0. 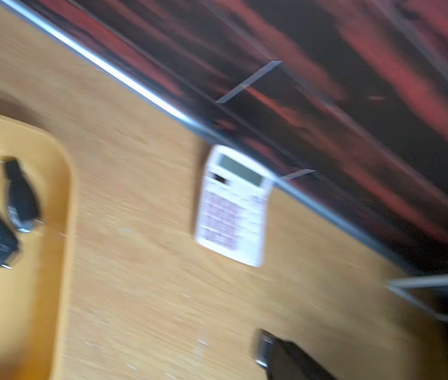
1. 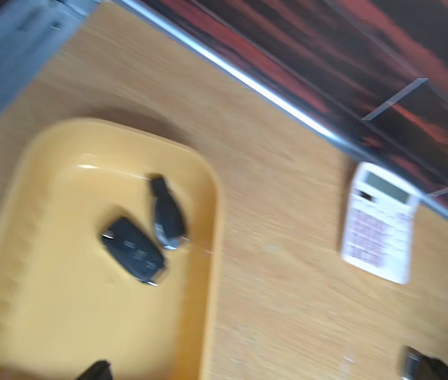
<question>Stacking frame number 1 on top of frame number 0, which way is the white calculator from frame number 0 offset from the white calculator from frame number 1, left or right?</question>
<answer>Left.</answer>
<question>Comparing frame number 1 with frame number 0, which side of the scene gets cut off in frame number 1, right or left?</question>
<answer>Right.</answer>
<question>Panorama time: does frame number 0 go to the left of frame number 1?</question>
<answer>No.</answer>
